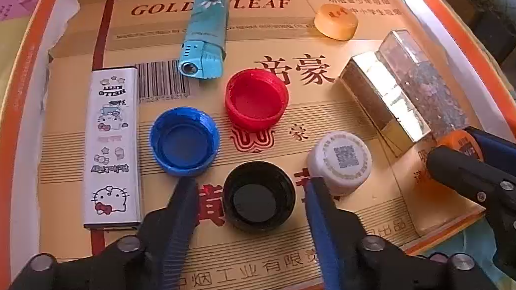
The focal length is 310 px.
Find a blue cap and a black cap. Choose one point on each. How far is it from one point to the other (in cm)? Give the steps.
Blue cap: at (184, 138), depth ~ 13.4 cm
Black cap: at (258, 191), depth ~ 12.8 cm
Difference in the image plane ~ 4.0 cm
Depth difference = 13.4 - 12.8 = 0.6 cm
Total distance = sqrt(difference in the image plane**2 + depth difference**2) = sqrt(4.0**2 + 0.6**2) = 4.0 cm
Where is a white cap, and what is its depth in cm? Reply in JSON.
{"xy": [340, 158], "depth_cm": 13.4}
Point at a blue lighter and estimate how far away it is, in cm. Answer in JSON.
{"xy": [203, 53], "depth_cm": 14.7}
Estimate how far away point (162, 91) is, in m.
0.150
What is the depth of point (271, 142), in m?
0.147
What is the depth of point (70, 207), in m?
0.111
